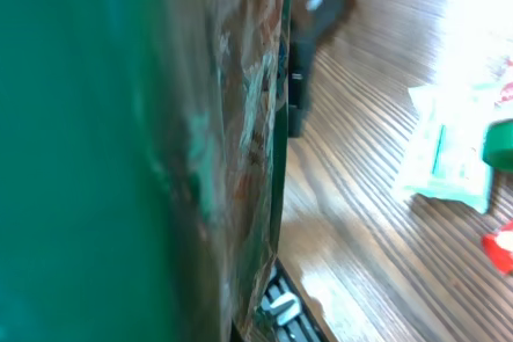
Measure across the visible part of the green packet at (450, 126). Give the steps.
Real span ≈ 10.8 cm
Edge pixels: (441, 198), (456, 87)
Span in pixels = √((456 - 441)² + (198 - 87)²) = 112 px
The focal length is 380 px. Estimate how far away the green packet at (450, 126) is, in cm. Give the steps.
Depth = focal length × real span / span in pixels = 380 × 10.8 / 112 = 36.6 cm
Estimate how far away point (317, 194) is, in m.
0.483
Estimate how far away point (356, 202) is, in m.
0.439
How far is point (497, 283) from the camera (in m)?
0.319
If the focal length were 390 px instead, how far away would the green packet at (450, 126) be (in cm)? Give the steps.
Depth = focal length × real span / span in pixels = 390 × 10.8 / 112 = 37.6 cm
